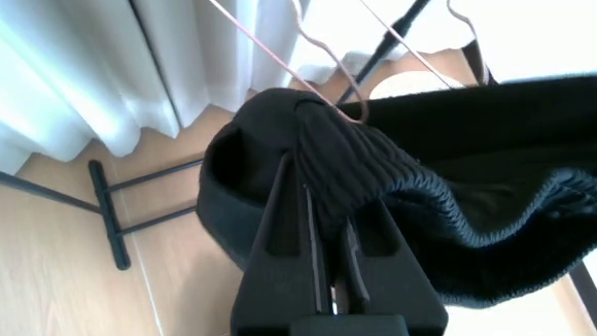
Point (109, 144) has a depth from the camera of 116.6 centimetres.
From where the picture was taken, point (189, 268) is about 121.0 centimetres away.
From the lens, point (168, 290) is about 117.4 centimetres away.
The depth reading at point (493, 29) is 152.5 centimetres.
